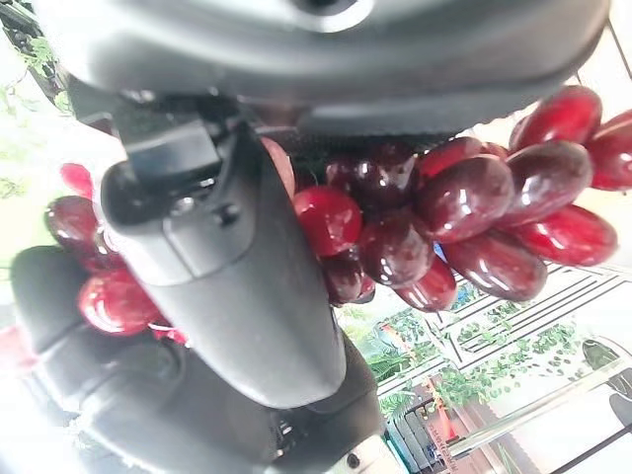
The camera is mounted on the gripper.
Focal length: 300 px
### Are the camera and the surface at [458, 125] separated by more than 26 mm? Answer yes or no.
Yes

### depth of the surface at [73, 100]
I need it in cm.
5.1 cm

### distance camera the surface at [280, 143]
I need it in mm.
76 mm

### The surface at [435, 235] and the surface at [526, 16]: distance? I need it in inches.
2.3 in

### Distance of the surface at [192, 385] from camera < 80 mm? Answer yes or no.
No

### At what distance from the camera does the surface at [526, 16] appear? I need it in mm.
40 mm

